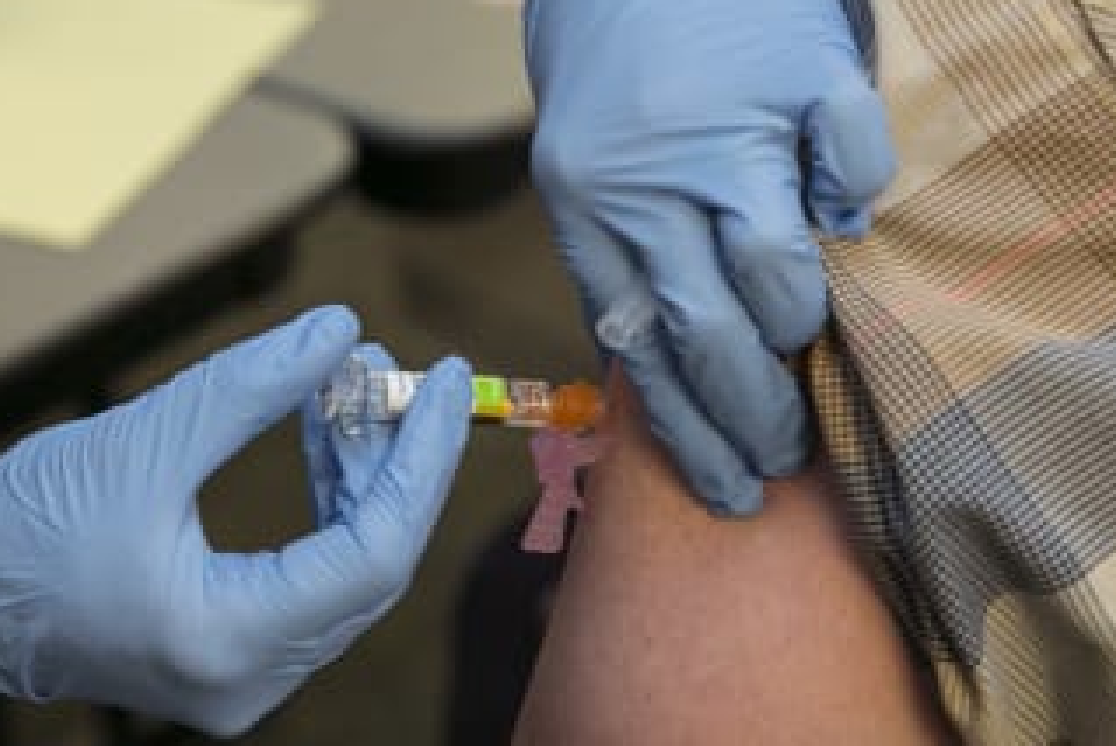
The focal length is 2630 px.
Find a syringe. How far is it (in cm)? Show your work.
Location: (484, 408)
Opposite edges: (323, 394), (599, 408)
Span in pixels = √((599 - 323)² + (408 - 394)²) = 276 px
Actual span ≈ 7.5 cm
Distance = focal length × actual span / span in pixels = 2630 × 7.5 / 276 = 71.5 cm
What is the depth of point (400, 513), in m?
0.694
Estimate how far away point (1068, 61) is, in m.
0.628
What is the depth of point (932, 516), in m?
0.621
